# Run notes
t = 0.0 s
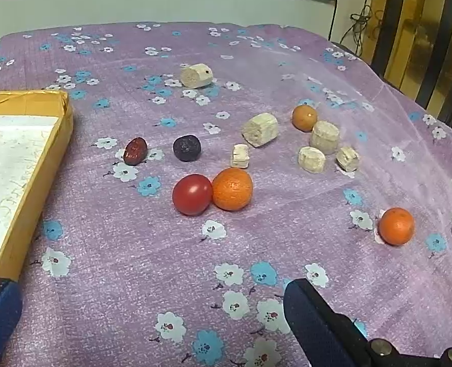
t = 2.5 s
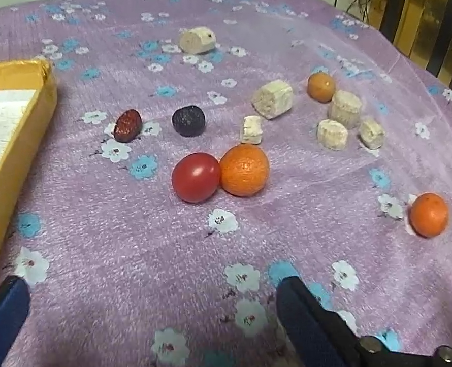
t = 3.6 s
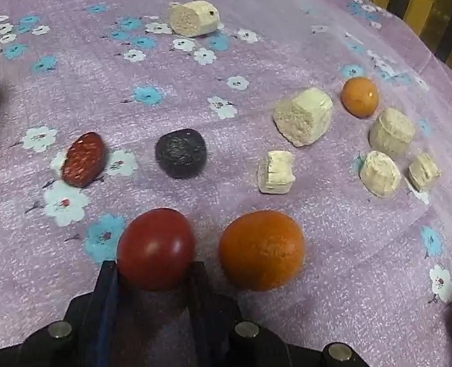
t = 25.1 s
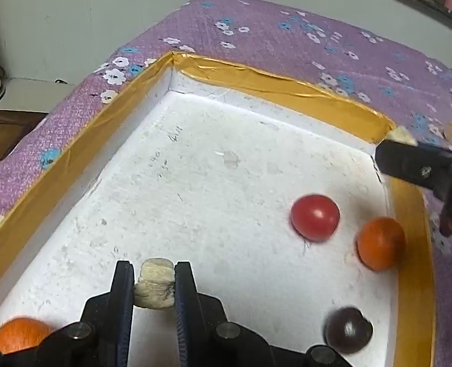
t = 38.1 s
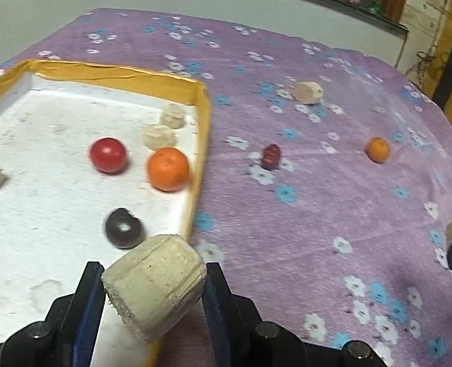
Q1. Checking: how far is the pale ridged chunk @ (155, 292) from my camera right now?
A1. ~9.3 centimetres.

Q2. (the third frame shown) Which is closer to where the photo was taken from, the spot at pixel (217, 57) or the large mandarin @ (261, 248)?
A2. The large mandarin @ (261, 248).

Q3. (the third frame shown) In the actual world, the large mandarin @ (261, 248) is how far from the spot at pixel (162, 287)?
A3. ~3.8 centimetres.

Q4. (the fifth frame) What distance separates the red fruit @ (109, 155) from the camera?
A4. ~23.0 centimetres.

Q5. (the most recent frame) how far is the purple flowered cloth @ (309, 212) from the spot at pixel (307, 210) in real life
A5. ~0.3 centimetres.

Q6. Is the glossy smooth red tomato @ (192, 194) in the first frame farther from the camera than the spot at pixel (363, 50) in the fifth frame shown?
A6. No.

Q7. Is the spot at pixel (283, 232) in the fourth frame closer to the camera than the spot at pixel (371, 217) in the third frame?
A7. No.

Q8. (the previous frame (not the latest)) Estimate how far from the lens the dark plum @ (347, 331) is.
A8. ~14.1 centimetres.

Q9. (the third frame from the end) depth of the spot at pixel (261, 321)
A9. ~11.9 centimetres.

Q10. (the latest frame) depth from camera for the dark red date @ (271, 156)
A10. ~29.3 centimetres.

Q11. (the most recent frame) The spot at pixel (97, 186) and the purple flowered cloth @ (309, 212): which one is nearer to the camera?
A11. The spot at pixel (97, 186).

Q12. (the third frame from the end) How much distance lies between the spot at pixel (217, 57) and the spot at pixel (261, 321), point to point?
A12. ~19.4 centimetres.

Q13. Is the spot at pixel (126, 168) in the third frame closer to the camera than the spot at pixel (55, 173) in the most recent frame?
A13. Yes.

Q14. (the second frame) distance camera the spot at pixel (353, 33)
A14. ~51.3 centimetres.

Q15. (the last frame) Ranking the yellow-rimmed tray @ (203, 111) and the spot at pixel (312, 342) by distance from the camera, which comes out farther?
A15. The yellow-rimmed tray @ (203, 111).

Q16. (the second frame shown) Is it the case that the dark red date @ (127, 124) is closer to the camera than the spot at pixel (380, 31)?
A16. Yes.

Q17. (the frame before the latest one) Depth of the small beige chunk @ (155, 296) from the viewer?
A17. ~11.1 centimetres.

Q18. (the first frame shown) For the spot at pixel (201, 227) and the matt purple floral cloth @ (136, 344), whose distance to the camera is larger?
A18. The spot at pixel (201, 227).

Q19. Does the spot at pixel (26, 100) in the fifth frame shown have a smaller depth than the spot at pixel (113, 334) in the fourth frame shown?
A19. No.

